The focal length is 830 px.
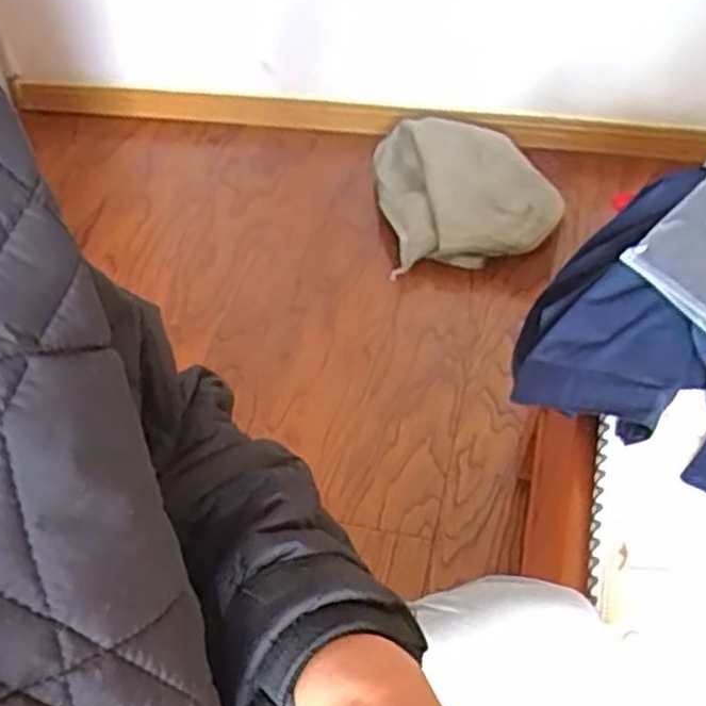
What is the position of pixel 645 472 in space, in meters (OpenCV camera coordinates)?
(0.269, 0.114, 0.777)

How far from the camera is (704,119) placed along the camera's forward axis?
6.083 feet

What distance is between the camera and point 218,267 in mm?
1810

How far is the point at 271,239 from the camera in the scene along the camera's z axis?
1852 millimetres

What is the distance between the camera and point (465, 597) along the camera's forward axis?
62.3 cm

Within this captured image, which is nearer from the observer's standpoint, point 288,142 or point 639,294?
point 639,294

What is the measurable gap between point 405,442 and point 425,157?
70.3 centimetres

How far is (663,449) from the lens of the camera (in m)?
0.788

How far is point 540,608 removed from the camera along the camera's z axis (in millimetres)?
610

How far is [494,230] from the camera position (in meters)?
1.796

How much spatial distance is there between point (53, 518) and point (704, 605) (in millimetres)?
624

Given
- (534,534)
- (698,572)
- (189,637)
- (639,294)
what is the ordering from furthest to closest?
(534,534) → (639,294) → (698,572) → (189,637)

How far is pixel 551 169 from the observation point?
2049 millimetres

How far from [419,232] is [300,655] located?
151.4 cm

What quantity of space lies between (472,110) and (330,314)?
2.025 ft

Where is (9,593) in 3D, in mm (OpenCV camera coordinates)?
(-74, 51, 166)

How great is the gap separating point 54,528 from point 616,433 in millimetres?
705

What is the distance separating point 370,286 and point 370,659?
155.6 centimetres

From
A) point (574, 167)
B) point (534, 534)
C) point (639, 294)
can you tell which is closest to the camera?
point (639, 294)

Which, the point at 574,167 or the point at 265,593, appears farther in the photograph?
the point at 574,167

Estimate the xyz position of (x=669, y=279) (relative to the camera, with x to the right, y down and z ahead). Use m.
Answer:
(0.297, -0.061, 0.837)

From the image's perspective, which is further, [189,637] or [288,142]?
[288,142]

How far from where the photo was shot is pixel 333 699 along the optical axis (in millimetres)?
242
